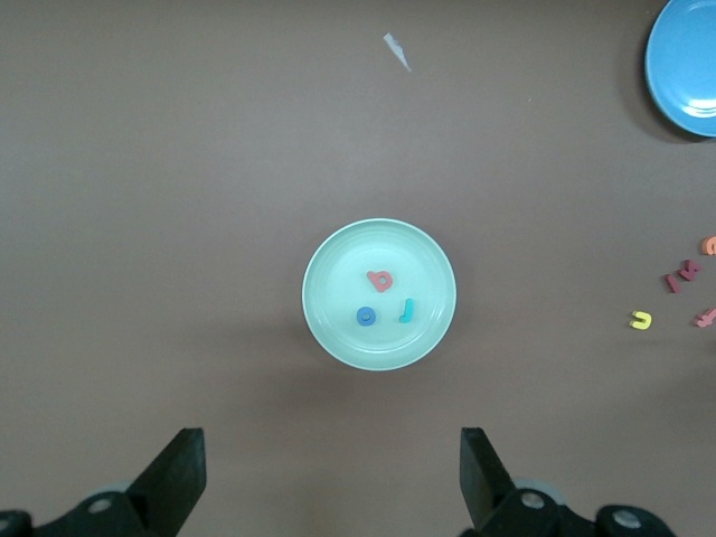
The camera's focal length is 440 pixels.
Judging by eye, point (690, 407) is 0.617m from the camera.
Measured in 3D, the distance from the green plate located at (337, 281) to point (388, 239) is 0.086m.
The 3D distance between point (503, 417) and point (392, 36) comes to 0.532m.
Looking through the camera, the green plate located at (337, 281) is about 0.571m away.
As the crow flies, point (623, 276) to point (250, 271) is 0.508m.
The z-distance from the camera to point (623, 276) is 0.592m.
The z-distance from the camera to point (250, 271) is 0.571m.
Relative to the camera, point (650, 189) sits at a depth of 0.579m.
